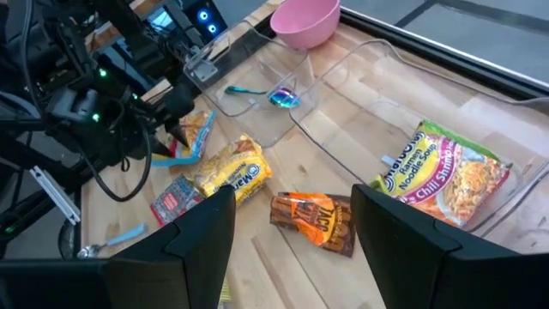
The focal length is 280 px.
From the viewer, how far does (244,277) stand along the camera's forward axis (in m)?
0.386

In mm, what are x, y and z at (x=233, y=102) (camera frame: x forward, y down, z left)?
(616, -114, 86)

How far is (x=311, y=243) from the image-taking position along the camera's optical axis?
1.225ft

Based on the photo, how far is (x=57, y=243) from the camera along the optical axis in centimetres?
60.5

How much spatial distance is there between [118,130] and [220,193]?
357 millimetres

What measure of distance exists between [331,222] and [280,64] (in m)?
0.392

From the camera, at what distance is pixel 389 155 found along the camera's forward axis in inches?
15.59

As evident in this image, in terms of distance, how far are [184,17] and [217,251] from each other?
2410mm

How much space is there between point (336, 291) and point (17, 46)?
0.482 metres

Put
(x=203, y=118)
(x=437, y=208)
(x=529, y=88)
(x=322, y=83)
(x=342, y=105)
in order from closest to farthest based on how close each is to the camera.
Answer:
(x=437, y=208) → (x=529, y=88) → (x=342, y=105) → (x=322, y=83) → (x=203, y=118)

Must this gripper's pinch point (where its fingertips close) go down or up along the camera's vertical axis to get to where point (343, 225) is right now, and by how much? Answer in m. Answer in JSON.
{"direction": "down", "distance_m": 0.074}

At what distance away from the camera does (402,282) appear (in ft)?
0.260

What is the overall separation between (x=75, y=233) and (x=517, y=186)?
30.38 inches

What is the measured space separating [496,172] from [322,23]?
38.5 cm

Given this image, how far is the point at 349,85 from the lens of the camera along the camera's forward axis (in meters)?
0.503

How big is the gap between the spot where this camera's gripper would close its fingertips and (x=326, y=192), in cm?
30.6

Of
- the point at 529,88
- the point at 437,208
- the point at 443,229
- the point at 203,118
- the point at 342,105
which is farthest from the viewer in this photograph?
the point at 203,118

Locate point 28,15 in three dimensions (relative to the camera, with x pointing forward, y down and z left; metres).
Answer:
(0.329, -0.165, 0.290)

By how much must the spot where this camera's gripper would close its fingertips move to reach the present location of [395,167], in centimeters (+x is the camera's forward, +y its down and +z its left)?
(22.5, -0.2, -13.7)

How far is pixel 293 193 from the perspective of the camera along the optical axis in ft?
1.307

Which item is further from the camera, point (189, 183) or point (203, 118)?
point (203, 118)

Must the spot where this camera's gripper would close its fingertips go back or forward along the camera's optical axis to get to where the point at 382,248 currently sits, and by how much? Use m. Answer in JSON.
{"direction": "back", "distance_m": 0.019}

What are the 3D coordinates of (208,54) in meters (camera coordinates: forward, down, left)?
(0.736, -0.264, 0.172)

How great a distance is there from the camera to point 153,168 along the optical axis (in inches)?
23.89

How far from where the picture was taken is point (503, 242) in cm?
29.0

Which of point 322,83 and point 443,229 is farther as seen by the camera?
point 322,83

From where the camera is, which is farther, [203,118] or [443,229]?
[203,118]
